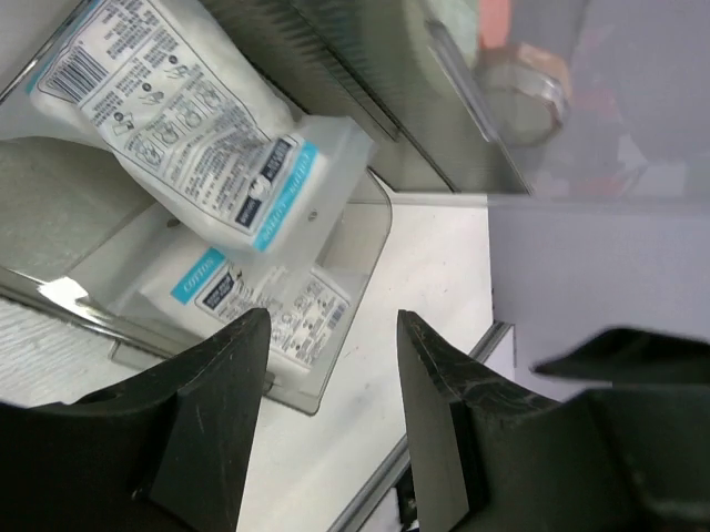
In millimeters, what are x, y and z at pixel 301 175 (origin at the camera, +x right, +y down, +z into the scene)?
(-23, -49, 226)

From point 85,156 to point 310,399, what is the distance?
25.1 cm

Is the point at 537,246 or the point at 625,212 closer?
the point at 625,212

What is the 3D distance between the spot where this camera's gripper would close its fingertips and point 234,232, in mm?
96

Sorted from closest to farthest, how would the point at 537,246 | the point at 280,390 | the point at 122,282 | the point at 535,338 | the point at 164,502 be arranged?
the point at 164,502
the point at 122,282
the point at 280,390
the point at 537,246
the point at 535,338

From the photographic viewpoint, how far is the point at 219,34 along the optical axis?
18.6 centimetres

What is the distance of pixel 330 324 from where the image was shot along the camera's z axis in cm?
30.0

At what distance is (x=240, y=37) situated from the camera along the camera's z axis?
211 millimetres

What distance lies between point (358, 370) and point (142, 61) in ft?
1.065

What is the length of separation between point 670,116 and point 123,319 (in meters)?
0.618

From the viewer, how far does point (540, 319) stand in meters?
0.736

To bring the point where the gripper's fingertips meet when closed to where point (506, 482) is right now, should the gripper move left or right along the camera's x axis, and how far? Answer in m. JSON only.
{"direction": "right", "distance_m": 0.026}

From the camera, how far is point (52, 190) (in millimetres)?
203

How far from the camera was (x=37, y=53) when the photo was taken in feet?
0.628

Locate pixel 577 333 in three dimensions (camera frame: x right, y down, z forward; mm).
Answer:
(378, 103, 709)

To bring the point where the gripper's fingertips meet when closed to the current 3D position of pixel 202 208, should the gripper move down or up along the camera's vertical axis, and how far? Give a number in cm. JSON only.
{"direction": "up", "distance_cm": 4.6}

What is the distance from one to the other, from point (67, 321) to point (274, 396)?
16.5 cm

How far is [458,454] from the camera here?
0.065m

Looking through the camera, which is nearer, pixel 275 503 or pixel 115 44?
pixel 115 44

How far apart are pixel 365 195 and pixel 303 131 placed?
0.586ft

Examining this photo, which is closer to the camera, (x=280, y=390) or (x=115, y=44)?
(x=115, y=44)

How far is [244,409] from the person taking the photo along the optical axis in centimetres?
11.6

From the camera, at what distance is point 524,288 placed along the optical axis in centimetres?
72.8

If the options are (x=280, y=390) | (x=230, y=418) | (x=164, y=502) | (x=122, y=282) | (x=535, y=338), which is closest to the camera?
(x=164, y=502)

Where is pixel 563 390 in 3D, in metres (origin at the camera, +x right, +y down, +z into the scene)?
(0.382, 0.213, 0.764)

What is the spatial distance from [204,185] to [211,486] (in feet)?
0.491

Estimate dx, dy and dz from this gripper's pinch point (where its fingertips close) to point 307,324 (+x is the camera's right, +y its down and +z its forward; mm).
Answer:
(-20, 18, 135)
